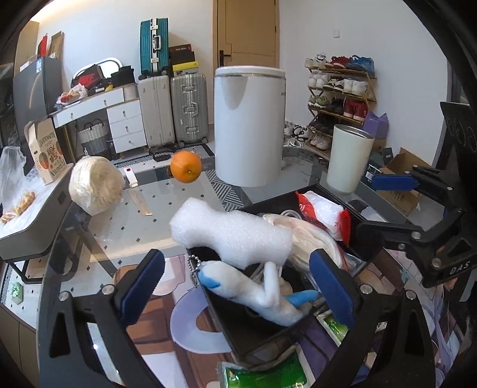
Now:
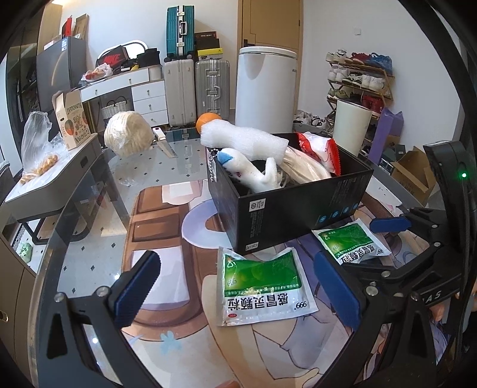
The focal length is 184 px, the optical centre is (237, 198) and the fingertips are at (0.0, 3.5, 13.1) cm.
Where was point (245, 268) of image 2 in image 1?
[248, 381]
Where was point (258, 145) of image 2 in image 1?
[252, 246]
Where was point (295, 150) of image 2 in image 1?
[295, 222]
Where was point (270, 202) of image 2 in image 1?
[273, 329]
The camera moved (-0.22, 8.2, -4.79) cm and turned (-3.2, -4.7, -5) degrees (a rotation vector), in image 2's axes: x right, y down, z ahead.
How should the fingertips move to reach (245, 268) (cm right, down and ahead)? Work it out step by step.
In image 1: (248, 381)
Lens distortion: too large to triangulate
Estimated depth ≈ 14.6 cm
Right of the camera ≈ 0.6 cm
Down from the camera ≈ 5.9 cm
From the fingertips = (right, down, depth) − fingertips = (0.6, 5.9, 14.6) − (0.0, 3.5, 13.1) = (0.6, 2.4, 1.5) cm
Between the fingers? no
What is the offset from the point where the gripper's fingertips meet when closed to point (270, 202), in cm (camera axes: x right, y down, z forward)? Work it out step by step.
In image 1: (273, 329)
Lens distortion: too large to triangulate
Estimated depth ≈ 13.9 cm
Right of the camera = (x − centre x) × depth ÷ focal length = (270 − 237) × 13.9 ÷ 184 = 2.5 cm
Down from the camera = (y − centre y) × depth ÷ focal length = (202 − 198) × 13.9 ÷ 184 = 0.3 cm
From the fingertips = (right, down, depth) − fingertips = (2.5, 0.3, 13.9) − (0.0, 3.5, 13.1) = (2.5, -3.2, 0.8) cm
Between the fingers? no
